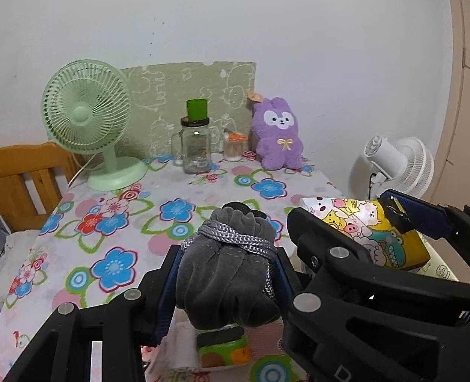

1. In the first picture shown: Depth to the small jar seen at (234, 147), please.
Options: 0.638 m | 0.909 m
0.638 m
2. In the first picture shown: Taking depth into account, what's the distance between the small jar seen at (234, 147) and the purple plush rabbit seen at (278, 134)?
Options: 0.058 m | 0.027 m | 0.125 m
0.125 m
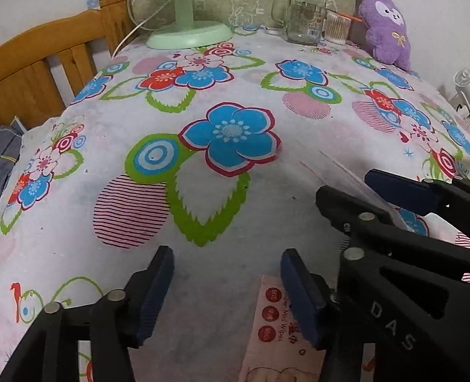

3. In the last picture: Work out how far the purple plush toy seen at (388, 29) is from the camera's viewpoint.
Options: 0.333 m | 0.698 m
0.333 m
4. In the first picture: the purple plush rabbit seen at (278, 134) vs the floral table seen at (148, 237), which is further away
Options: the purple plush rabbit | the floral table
the purple plush rabbit
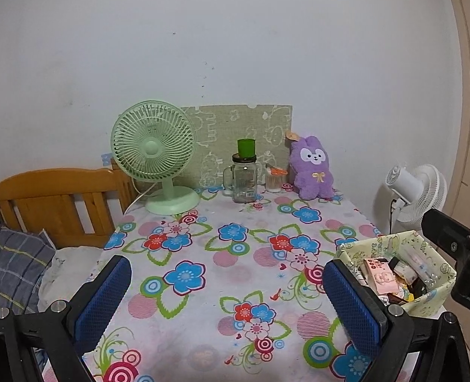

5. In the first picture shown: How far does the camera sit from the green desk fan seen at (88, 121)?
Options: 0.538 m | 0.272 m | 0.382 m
0.382 m
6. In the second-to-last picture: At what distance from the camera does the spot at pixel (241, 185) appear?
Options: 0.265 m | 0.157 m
0.157 m
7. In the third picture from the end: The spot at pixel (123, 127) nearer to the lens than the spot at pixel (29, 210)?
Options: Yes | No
Yes
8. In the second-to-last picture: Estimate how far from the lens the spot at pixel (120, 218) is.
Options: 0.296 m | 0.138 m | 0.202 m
0.138 m
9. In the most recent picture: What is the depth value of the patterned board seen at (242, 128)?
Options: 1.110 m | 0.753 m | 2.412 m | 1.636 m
0.753 m
